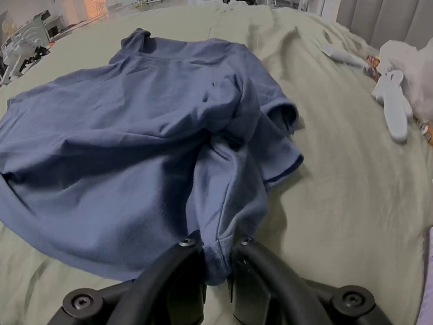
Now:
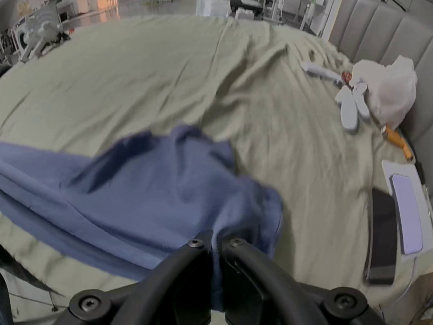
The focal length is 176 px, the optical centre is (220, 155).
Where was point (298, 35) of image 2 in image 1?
[304, 16]
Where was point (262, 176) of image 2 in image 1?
[302, 260]
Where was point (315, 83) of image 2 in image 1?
[344, 73]
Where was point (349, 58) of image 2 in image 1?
[366, 40]
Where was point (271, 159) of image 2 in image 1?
[314, 223]
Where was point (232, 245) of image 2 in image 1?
on the gripper
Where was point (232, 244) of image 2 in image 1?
on the gripper
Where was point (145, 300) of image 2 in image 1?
on the gripper
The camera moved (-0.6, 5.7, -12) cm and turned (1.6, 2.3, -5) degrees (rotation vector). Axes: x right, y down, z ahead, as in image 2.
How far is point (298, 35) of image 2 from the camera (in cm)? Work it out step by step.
Match in image 1: (304, 16)
Lens distortion: too large to triangulate
Depth ≈ 68.3 cm
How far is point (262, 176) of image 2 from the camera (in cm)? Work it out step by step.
Match in image 1: (302, 260)
Lens distortion: too large to triangulate
Depth ≈ 22.6 cm
